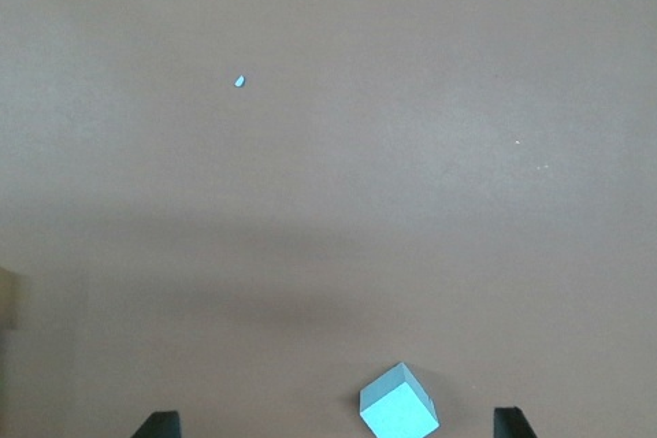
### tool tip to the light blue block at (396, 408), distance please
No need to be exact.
15 inches

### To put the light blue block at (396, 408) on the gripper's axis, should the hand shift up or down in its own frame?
down

